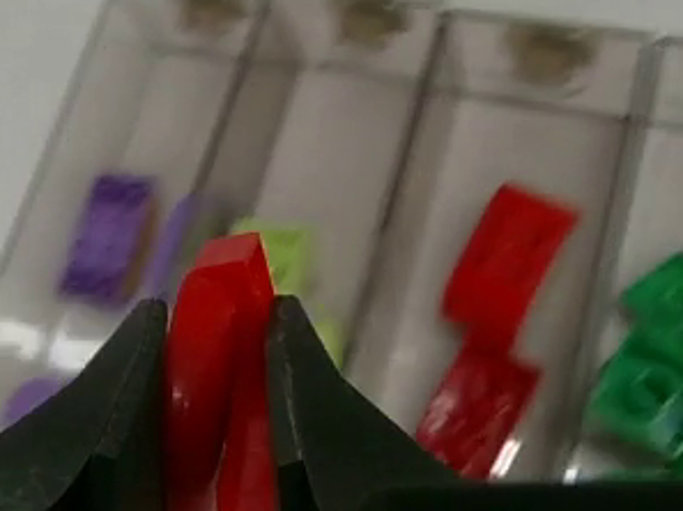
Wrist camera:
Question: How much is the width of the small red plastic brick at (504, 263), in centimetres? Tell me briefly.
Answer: Around 2.9 cm across.

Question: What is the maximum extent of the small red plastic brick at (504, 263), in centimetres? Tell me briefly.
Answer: Best guess, 5.8 cm.

